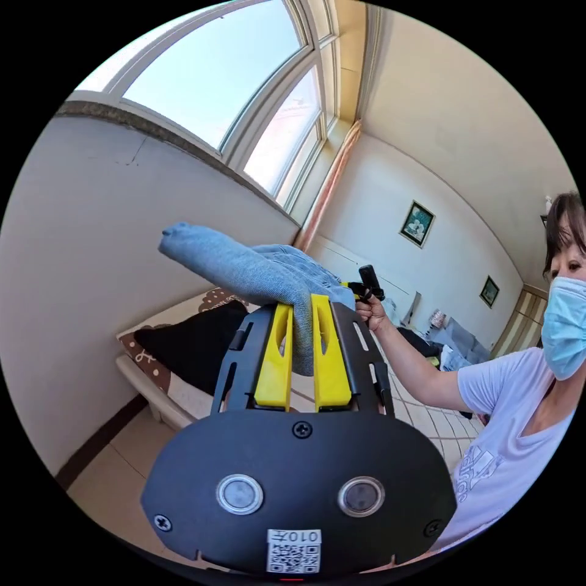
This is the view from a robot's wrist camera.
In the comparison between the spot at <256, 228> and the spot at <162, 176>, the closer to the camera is the spot at <162, 176>.
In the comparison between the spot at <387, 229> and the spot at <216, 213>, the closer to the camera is the spot at <216, 213>.
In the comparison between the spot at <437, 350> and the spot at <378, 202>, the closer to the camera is the spot at <437, 350>.
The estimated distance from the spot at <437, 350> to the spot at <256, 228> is 1.60m.
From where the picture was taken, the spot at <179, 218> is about 0.51m away.
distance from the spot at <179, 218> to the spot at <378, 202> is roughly 2.98m
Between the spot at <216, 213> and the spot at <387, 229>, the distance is 2.78m.
